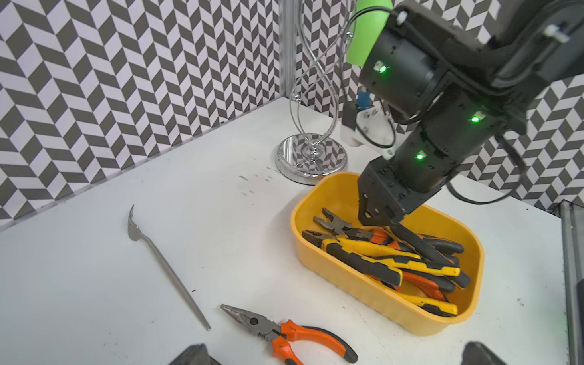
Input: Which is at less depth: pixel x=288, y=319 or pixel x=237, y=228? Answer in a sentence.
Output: It's pixel x=288, y=319.
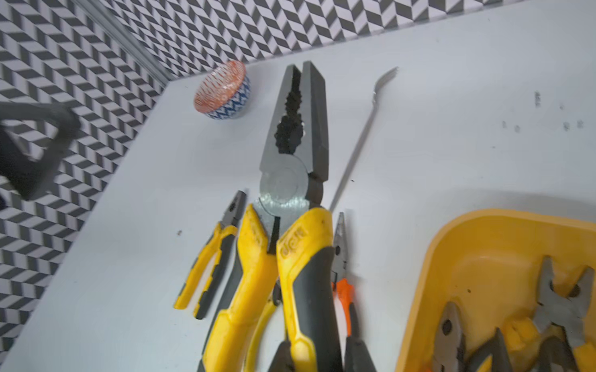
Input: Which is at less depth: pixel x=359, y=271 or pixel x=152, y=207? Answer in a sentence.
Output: It's pixel x=359, y=271.
